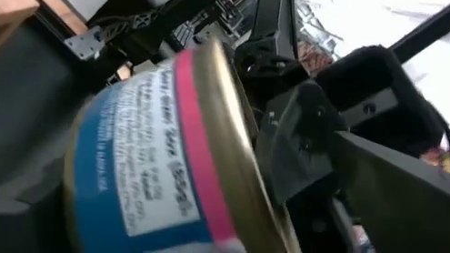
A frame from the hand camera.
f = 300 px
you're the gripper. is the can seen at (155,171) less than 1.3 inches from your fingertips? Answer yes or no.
no
